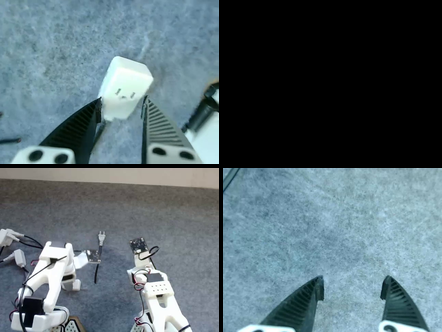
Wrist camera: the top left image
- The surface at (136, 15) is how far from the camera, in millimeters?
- 112 millimeters
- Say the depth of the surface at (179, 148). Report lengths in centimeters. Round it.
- 8 centimeters
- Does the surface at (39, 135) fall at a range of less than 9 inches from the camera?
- yep
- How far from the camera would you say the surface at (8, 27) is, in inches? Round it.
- 4 inches
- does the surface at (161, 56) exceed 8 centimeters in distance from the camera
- yep
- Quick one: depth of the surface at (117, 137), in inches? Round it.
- 7 inches
